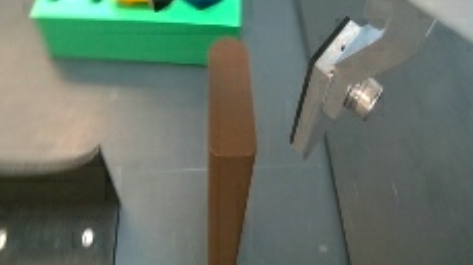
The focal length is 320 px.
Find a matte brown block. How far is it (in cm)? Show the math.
Position in the image: (231, 118)
Edge pixels: (208, 157), (253, 157)
Size in pixels = 253 - 208 = 45 px
True size ≈ 2.2 cm
Depth = focal length × true size / size in pixels = 320 × 2.2 / 45 = 15.6 cm
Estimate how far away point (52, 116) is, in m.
0.35
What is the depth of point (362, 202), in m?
0.28
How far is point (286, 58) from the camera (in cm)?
39.5
